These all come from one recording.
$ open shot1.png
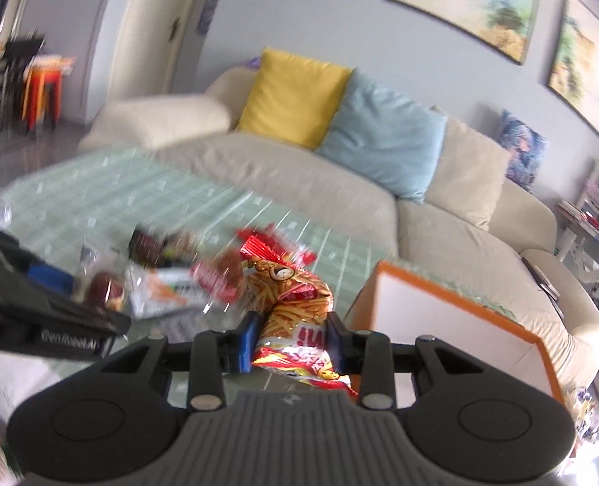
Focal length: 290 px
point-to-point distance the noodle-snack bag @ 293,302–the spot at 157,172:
23.5 inches
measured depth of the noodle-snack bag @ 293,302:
5.6 inches
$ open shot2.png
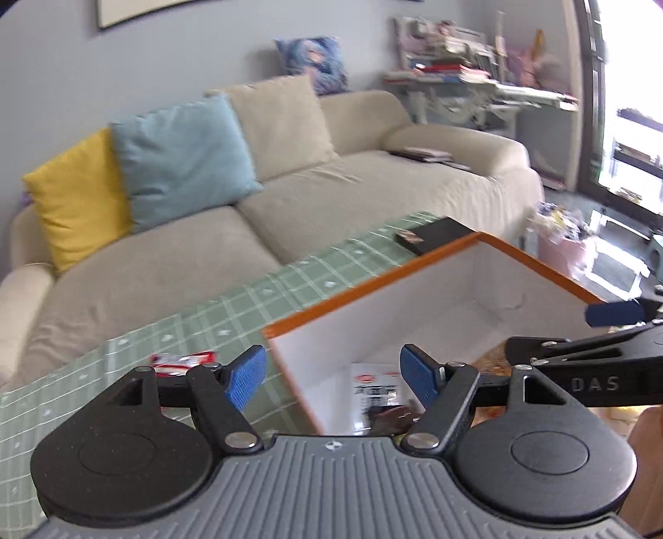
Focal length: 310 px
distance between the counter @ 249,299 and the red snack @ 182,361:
6.7 inches
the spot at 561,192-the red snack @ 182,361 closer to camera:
the red snack @ 182,361
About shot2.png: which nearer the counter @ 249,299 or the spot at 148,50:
the counter @ 249,299
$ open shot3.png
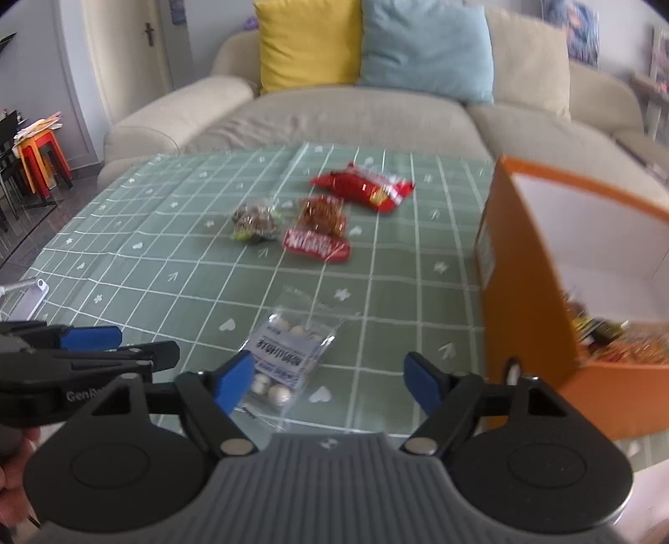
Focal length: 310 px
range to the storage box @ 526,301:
6.5 inches
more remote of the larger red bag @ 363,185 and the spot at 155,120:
the spot at 155,120
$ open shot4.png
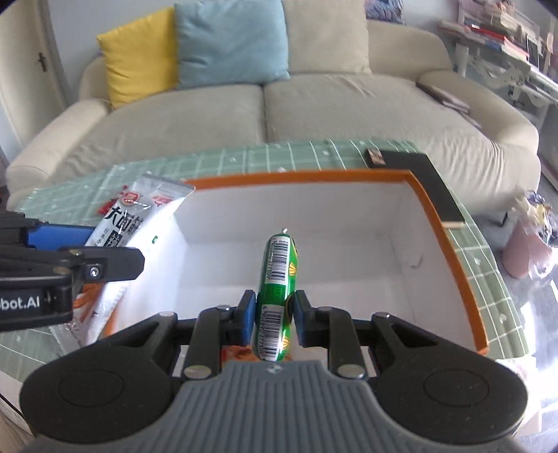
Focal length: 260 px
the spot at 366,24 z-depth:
31.4 inches
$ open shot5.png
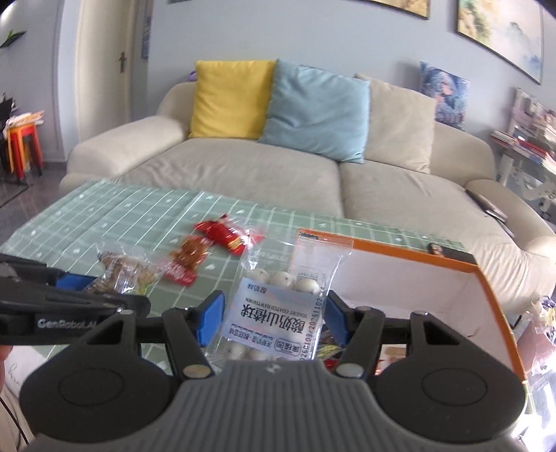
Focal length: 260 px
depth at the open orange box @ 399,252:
12.9 inches
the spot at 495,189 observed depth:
37.3 inches
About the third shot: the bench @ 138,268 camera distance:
13.1 inches
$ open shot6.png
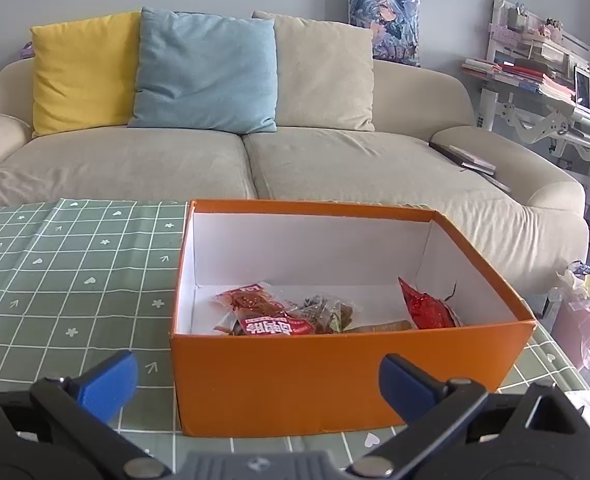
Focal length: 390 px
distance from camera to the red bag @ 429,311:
14.2 inches
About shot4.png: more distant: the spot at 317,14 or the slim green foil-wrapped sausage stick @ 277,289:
the spot at 317,14
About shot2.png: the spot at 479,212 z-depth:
32.5 inches
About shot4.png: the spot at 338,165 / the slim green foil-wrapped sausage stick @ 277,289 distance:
15.5 inches
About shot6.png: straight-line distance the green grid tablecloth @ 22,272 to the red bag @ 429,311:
20.0 inches
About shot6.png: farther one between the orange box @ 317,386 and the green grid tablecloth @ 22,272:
the green grid tablecloth
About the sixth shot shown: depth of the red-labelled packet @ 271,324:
13.7 inches
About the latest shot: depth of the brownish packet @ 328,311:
14.9 inches
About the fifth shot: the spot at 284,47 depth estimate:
45.4 inches
